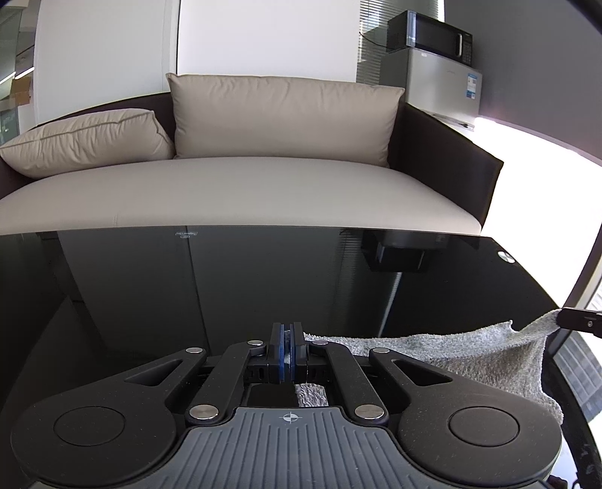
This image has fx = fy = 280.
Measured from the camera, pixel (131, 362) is 23 centimetres away.
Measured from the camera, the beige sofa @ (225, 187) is 73 centimetres away.
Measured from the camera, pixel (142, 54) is 101 centimetres away.
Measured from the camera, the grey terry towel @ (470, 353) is 24 centimetres away.
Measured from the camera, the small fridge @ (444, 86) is 108 centimetres away.
